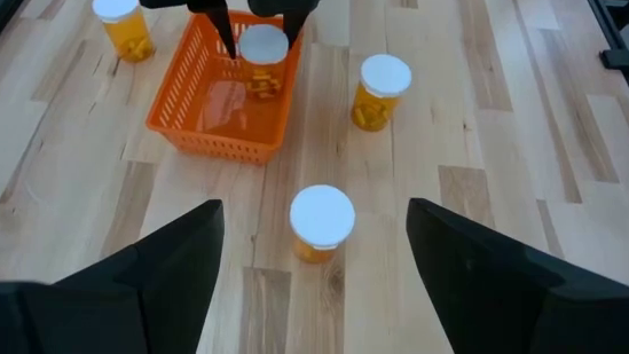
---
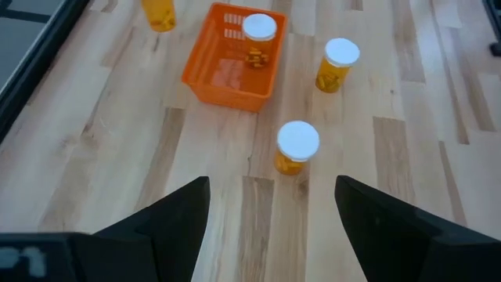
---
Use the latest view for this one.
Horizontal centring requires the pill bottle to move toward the left.
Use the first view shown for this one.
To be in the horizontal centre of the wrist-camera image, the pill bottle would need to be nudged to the right.
